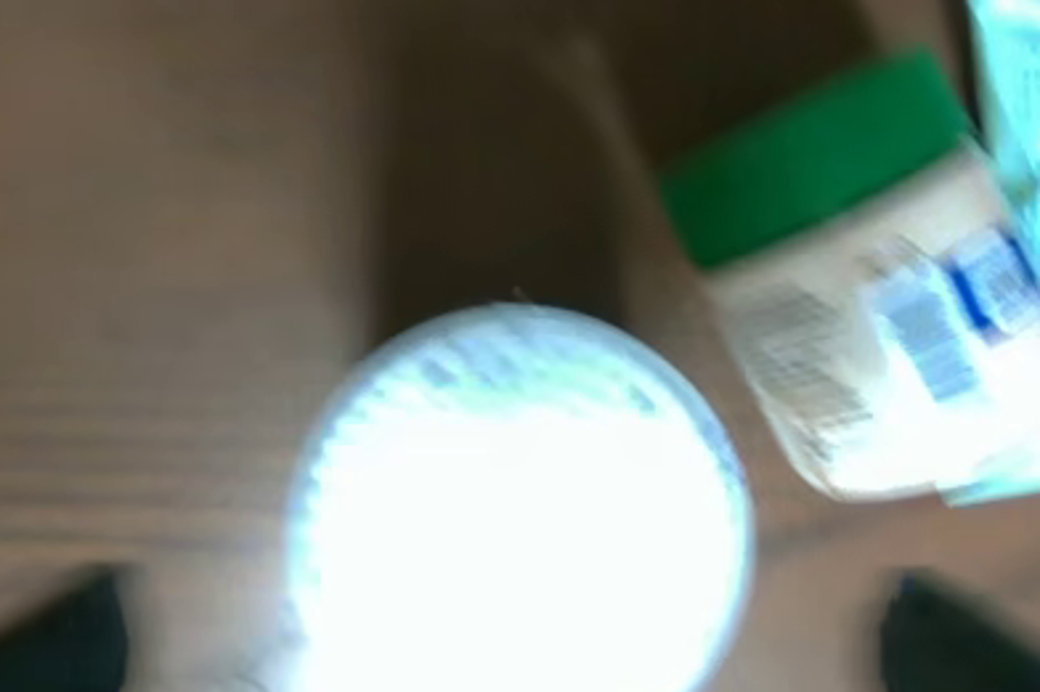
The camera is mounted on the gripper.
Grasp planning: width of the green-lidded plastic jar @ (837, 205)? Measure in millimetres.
~59 mm
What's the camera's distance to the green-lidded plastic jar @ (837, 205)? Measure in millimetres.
~165 mm
